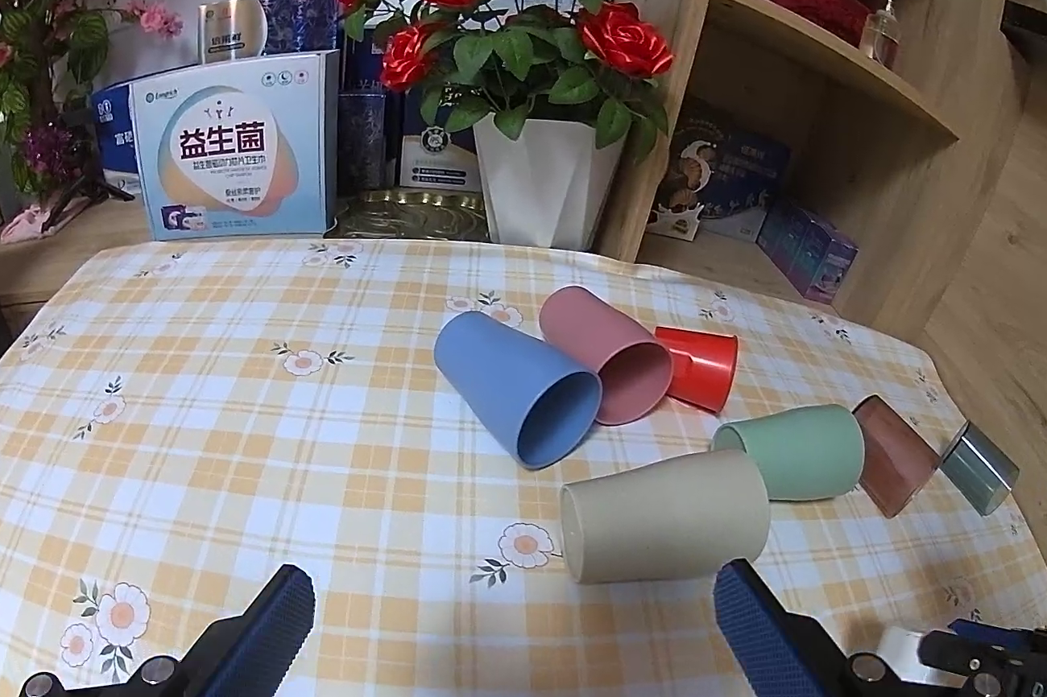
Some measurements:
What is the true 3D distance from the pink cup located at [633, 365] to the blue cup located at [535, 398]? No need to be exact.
About 130 millimetres.

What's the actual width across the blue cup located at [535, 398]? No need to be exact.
About 62 millimetres.

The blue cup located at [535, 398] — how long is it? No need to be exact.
About 121 millimetres.

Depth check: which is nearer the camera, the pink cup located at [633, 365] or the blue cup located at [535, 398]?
The blue cup.

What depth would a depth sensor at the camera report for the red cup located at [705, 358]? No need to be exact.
About 358 millimetres.

